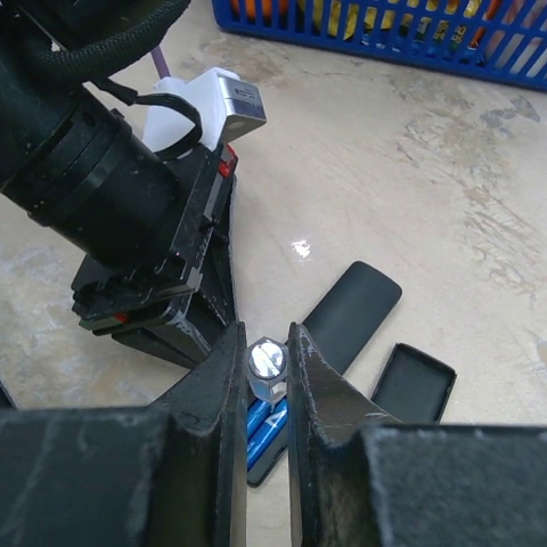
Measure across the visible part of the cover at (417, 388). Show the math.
Actual span ≈ 4.0 cm
Opposite edges: (382, 372), (447, 402)
Span in pixels = sqrt((447 - 382)^2 + (402 - 372)^2) = 72 px
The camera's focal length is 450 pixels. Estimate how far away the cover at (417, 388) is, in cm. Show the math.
Depth = focal length * actual span / span in pixels = 450 * 4.0 / 72 = 25.0 cm
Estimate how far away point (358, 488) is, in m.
0.040
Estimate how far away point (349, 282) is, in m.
0.286
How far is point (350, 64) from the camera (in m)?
0.412
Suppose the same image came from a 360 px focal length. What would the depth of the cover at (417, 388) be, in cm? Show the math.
Depth = focal length * actual span / span in pixels = 360 * 4.0 / 72 = 20.0 cm
